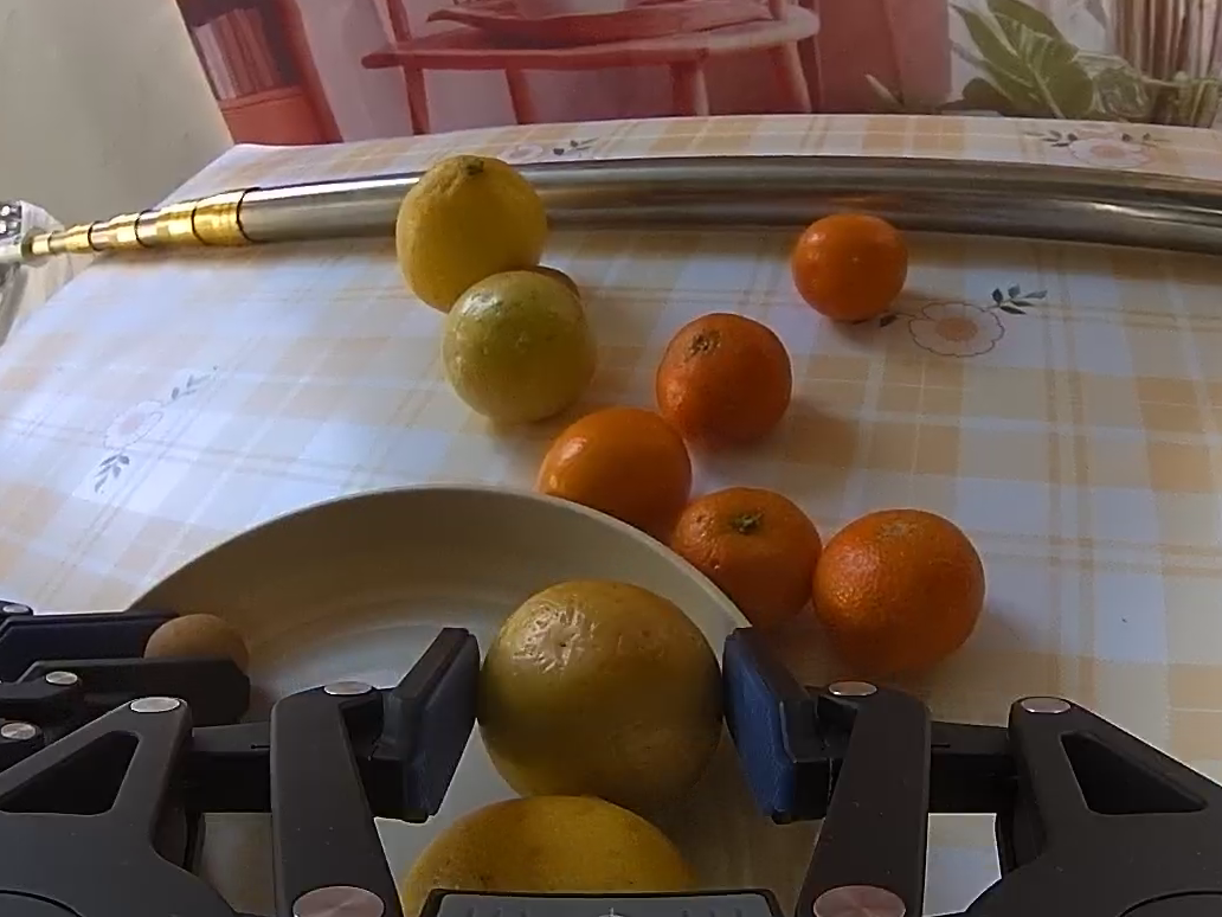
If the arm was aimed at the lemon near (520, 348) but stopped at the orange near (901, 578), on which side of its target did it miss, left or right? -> right
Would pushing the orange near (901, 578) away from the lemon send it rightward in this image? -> yes
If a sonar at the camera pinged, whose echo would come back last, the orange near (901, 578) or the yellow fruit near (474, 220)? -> the yellow fruit
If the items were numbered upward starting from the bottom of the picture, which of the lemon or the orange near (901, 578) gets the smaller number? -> the orange
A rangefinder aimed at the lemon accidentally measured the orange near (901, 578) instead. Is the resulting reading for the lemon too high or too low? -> too low
